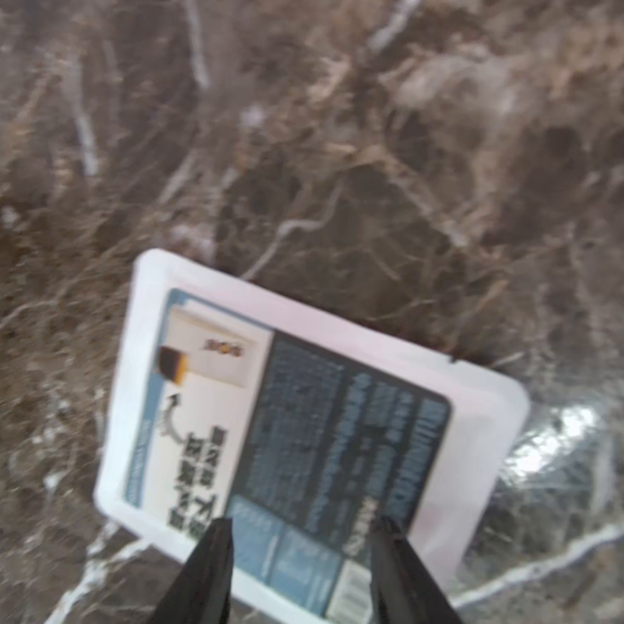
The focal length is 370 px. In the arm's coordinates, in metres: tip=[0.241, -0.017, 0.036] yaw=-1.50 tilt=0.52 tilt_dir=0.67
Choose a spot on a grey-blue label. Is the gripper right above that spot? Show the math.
Grey-blue label: at (289, 410)
Where the gripper would land: (320, 504)
Gap right in the image ≈ -0.010 m
Gap up in the image ≈ 0.027 m
Image right, in the arm's axes = (cos(yaw), sin(yaw)) = (cos(-1.50), sin(-1.50)) = (0.071, -0.997)
Image up, in the arm's axes = (-sin(yaw), cos(yaw)) = (0.997, 0.071)
Move = gap right × image right + gap up × image up = -0.010 × (0.071, -0.997) + 0.027 × (0.997, 0.071) = (0.026, 0.012) m
Goal = tip + move = (0.241, -0.017) + (0.026, 0.012) = (0.267, -0.005) m
Distance to move = √(0.026² + 0.012²) = 0.029 m
Lined up (within 0.02 m)? 0.029 ≥ 0.02, so no
